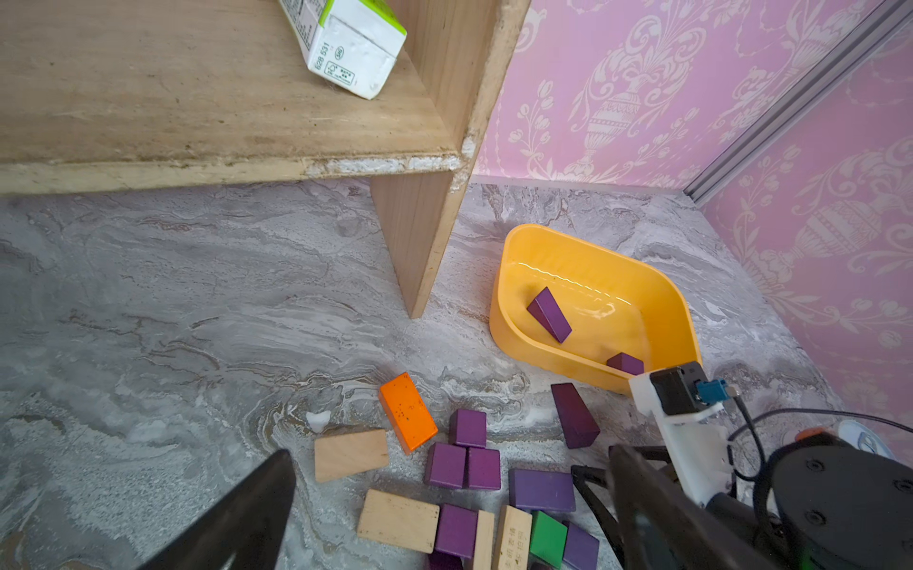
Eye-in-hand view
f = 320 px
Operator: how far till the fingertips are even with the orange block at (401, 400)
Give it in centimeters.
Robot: Roughly 15.4 cm
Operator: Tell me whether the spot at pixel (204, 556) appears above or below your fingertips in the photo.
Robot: Below
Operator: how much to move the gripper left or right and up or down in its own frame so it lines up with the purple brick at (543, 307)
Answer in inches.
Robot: Right 4.5 in; down 4.8 in
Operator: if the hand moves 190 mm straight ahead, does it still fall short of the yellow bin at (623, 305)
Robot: Yep
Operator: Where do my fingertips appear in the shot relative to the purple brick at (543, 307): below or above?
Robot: Below
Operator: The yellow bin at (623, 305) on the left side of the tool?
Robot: Nope
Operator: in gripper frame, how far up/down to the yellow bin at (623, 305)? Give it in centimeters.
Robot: Down 15.0 cm
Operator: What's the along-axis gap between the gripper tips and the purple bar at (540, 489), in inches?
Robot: Roughly 4.8 in
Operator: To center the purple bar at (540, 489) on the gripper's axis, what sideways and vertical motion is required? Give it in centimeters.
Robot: Right 8.2 cm; down 21.0 cm
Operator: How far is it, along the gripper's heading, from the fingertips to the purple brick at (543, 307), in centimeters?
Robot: Roughly 28.1 cm
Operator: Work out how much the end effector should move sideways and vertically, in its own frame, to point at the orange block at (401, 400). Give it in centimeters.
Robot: Left 4.8 cm; down 13.8 cm
